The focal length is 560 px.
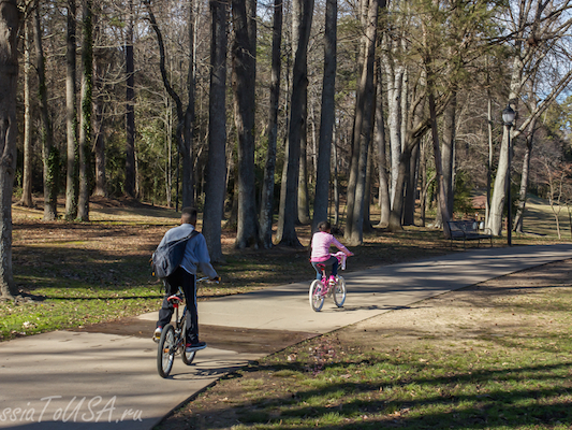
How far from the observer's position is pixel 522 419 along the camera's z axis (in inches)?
189

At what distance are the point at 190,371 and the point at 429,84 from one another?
1960 centimetres

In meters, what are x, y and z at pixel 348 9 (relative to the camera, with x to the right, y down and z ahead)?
(3.02, -9.97, 27.04)

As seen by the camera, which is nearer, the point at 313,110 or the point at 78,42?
the point at 78,42

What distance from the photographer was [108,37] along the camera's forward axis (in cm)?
2649

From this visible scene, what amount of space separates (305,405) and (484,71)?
810 inches

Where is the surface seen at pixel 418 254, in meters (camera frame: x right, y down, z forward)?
(4.56, 1.35, 19.24)

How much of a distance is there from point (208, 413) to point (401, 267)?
11.7 m

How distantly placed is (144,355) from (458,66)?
62.5 ft

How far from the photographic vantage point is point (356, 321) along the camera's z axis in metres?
8.99

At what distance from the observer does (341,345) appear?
7.42m

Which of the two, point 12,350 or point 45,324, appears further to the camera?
point 45,324

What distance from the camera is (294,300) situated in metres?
10.8

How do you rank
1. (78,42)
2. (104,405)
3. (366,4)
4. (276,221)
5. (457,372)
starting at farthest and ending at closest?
(276,221) → (78,42) → (366,4) → (457,372) → (104,405)

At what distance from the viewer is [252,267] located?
1502cm

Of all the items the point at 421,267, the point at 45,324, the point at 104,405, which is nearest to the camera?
the point at 104,405

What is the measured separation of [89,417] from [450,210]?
96.6ft

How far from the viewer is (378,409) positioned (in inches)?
201

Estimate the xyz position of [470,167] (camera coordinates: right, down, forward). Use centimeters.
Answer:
(1634, -422, 4926)

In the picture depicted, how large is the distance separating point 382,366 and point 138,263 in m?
9.38

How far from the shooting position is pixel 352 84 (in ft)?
89.8

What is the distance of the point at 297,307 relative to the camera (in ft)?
33.0
